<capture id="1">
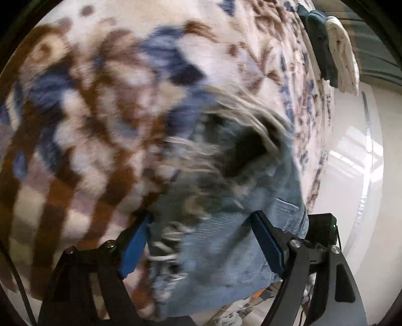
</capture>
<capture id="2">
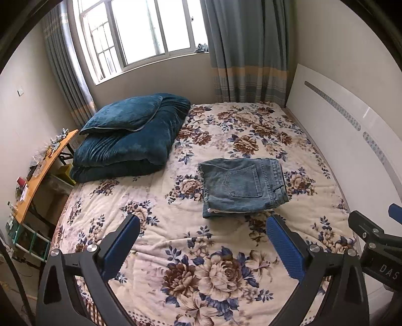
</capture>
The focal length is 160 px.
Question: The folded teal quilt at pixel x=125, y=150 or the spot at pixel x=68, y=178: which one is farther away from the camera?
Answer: The spot at pixel x=68, y=178.

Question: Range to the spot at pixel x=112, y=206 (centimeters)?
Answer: Around 76.8 centimetres.

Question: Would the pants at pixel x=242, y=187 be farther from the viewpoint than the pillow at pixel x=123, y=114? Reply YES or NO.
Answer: NO.

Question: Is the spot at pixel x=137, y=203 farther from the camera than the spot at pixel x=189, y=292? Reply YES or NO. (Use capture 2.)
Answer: YES.

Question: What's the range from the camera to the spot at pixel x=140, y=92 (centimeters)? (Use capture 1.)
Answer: Around 7.9 centimetres.

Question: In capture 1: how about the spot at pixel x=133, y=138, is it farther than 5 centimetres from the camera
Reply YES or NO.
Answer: YES.

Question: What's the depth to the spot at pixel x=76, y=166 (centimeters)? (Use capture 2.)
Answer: Around 93.3 centimetres.

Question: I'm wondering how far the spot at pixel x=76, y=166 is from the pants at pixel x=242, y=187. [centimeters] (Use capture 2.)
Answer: Around 120.3 centimetres.

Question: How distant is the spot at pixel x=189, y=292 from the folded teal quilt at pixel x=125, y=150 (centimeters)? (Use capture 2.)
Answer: Around 80.1 centimetres.

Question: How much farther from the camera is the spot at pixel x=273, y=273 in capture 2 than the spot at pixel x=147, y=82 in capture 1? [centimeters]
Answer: 38.0 centimetres.

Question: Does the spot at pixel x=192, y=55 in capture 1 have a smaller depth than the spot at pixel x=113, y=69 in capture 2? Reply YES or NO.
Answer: YES.

